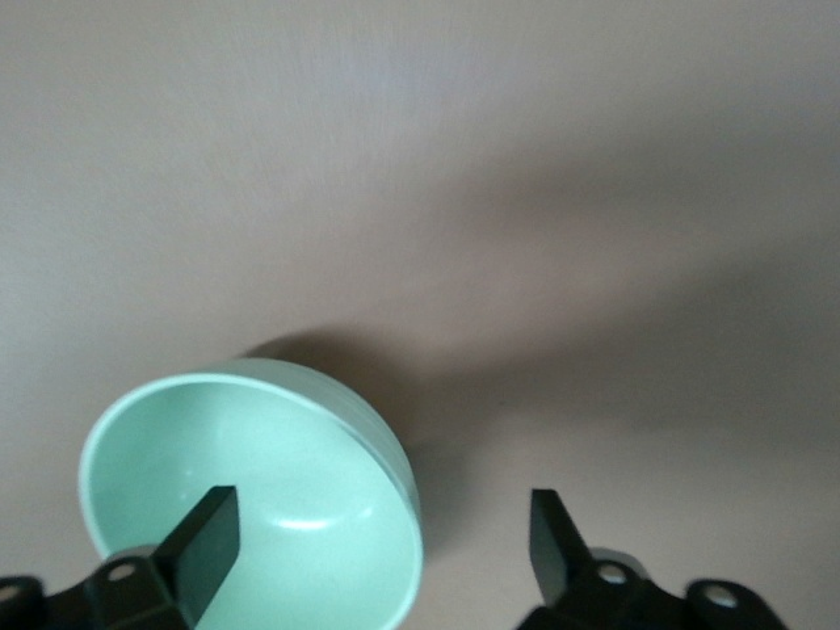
How far left or right of the fingertips is the green bowl at (331, 554)?
A: 3.0 centimeters right
B: 3.0 centimeters left
=> B
Guess how far the green bowl at (331, 554) is from the lens.
A: 77.0 centimeters
B: 33.9 centimeters
C: 22.5 centimeters
D: 51.1 centimeters
=> C
